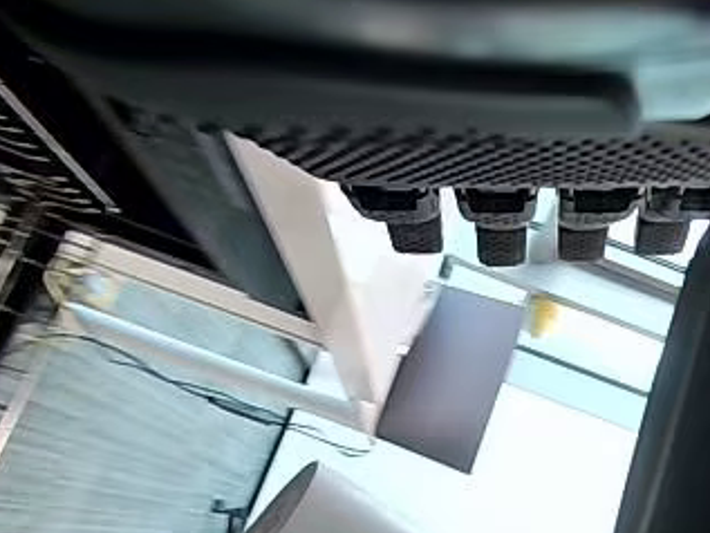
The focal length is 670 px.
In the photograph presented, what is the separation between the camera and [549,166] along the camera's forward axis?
0.080 metres

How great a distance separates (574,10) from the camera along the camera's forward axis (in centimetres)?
5.0

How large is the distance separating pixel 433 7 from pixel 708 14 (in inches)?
0.82

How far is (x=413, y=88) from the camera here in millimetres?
63

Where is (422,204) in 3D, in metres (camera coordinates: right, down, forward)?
(0.012, -0.011, 0.122)

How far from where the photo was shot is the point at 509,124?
67 millimetres

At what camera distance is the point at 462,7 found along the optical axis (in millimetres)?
53

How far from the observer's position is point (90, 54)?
0.066 metres

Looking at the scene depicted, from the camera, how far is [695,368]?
54mm

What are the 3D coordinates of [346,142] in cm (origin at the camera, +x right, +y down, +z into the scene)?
(0.0, -1.3, 7.7)

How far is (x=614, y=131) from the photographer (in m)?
0.065

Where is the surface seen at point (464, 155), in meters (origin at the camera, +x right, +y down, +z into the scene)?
(0.013, -0.013, 0.078)

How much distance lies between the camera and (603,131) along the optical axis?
65mm
